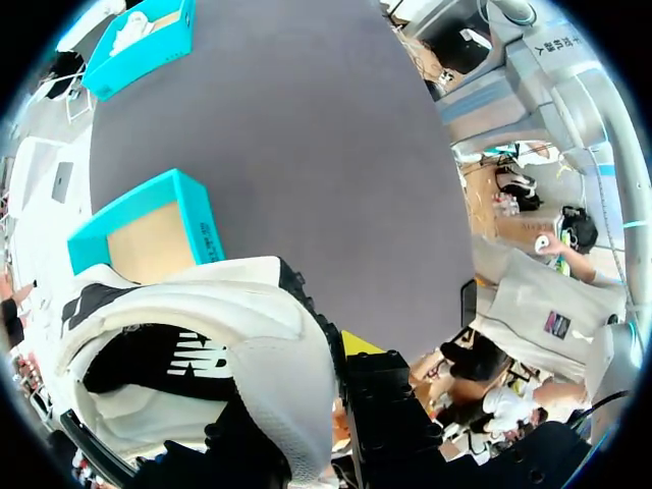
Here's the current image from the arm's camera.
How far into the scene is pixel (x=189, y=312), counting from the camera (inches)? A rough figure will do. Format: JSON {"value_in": 3}
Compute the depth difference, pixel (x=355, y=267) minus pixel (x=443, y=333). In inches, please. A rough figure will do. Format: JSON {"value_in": -4}
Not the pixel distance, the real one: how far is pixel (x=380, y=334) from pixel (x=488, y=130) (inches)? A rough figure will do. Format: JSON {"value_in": 34}
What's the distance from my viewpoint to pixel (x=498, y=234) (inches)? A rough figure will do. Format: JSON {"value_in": 65}
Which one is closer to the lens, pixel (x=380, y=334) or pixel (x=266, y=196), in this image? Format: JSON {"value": "pixel (x=266, y=196)"}
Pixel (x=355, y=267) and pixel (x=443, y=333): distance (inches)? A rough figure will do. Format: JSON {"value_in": 15}
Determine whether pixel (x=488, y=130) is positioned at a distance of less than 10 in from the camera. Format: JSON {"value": false}
